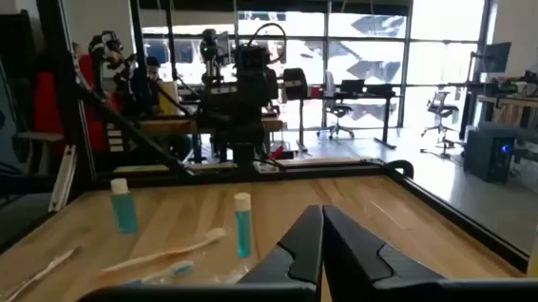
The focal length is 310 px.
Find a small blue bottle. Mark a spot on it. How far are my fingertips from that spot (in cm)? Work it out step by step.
Where the fingertips would meet: at (327, 220), depth ≈ 10.9 cm
Small blue bottle: at (123, 202), depth ≈ 49.1 cm
Forward = object depth − fingertip depth = 49.1 − 10.9 = 38.2 cm
Right of the fingertips ≈ -29.0 cm
Down from the fingertips ≈ 3.8 cm
Distance = √(forward² + right² + down²) = √(38.2² + (-29.0)² + 3.8²) = 48.1 cm
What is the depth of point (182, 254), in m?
0.45
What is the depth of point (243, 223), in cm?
42.9
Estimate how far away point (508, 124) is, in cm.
340.1
